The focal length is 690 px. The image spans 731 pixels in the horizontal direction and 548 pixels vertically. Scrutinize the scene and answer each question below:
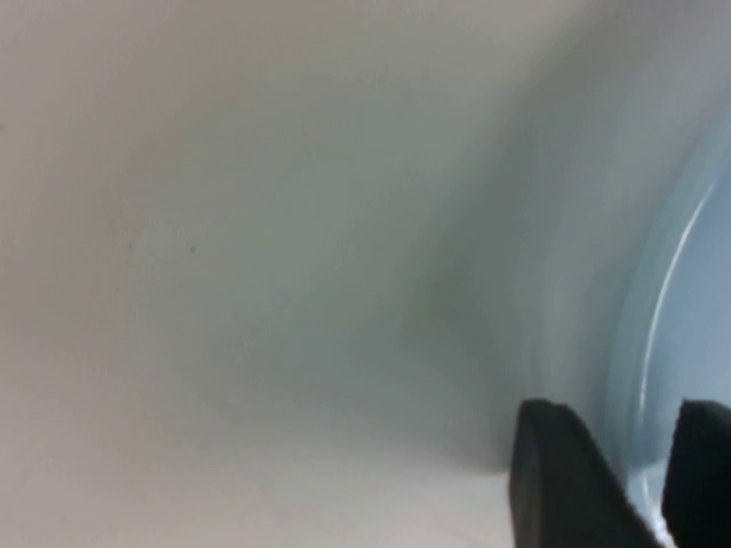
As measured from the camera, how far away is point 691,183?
12.6 centimetres

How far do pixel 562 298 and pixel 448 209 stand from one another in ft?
0.086

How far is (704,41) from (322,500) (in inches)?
4.15

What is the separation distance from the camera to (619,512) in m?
0.081

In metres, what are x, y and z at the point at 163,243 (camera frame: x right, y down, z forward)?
(-0.033, -0.006, 0.114)

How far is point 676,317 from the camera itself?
129 mm

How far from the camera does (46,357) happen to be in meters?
0.114

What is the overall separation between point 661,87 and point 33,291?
4.40 inches

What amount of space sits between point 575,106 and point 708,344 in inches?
2.01

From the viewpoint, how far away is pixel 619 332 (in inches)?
5.02

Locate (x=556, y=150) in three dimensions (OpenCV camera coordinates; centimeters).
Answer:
(3.3, -2.3, 12.2)

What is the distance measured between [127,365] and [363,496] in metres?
0.047

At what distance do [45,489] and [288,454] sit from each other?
4.0 cm

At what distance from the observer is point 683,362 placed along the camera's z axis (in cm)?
13.0

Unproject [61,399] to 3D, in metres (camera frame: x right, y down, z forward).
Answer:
(-0.050, 0.019, 0.115)

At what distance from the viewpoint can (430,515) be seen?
0.127 metres

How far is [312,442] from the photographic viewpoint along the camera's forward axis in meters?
0.121

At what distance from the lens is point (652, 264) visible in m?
0.127
